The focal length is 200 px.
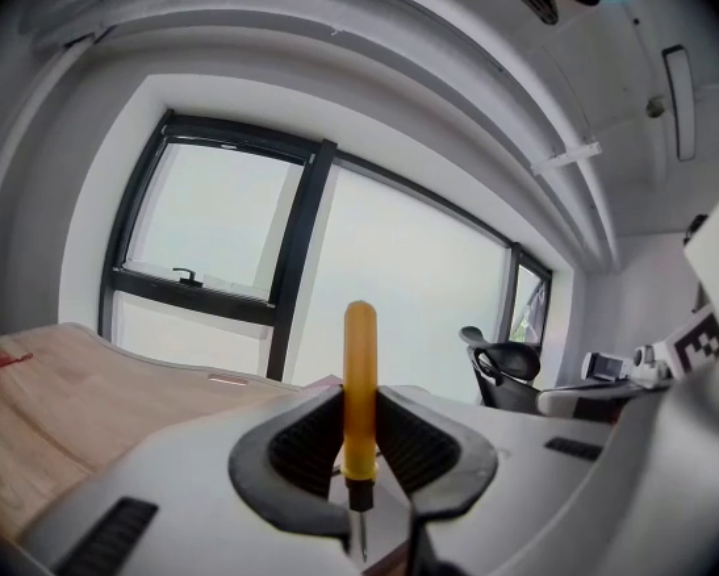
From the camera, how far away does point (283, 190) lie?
89.1 centimetres

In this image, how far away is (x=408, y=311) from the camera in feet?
3.837

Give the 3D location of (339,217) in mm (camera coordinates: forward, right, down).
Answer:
(1010, -103, -372)

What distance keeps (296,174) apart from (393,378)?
1.275 m

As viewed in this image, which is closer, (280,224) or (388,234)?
(280,224)

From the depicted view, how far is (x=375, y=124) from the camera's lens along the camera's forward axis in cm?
71.4

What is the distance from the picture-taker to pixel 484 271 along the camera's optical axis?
4.676ft

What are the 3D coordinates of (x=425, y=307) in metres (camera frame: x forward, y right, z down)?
(1.214, 0.414, 0.120)

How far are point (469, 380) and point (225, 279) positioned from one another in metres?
1.817

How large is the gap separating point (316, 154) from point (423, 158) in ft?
1.758

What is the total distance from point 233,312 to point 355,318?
0.882 metres

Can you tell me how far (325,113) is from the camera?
2.272 ft

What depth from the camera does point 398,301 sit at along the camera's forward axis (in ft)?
3.753

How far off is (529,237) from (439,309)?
994 mm

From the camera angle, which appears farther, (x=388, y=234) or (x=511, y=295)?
(x=511, y=295)

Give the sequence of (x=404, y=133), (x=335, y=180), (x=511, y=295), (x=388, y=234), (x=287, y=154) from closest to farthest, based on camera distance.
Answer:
(x=404, y=133) → (x=287, y=154) → (x=335, y=180) → (x=388, y=234) → (x=511, y=295)

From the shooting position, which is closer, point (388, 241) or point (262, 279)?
point (262, 279)

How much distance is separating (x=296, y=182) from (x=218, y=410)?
3.245 ft

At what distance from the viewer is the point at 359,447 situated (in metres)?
0.088

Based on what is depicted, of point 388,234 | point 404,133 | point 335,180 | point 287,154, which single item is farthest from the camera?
point 388,234

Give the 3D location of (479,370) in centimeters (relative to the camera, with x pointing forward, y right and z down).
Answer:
(59.7, 41.3, 28.2)

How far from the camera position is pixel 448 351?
1.306 meters

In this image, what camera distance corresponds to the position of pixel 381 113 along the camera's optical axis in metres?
0.697
